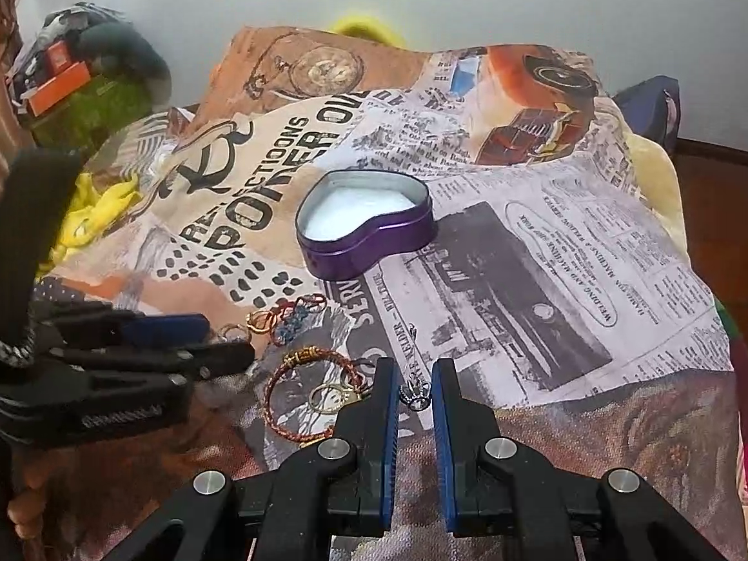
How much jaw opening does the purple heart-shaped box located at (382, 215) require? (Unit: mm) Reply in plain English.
A gripper closing on the purple heart-shaped box located at (382, 215) needs an opening of about 98 mm.
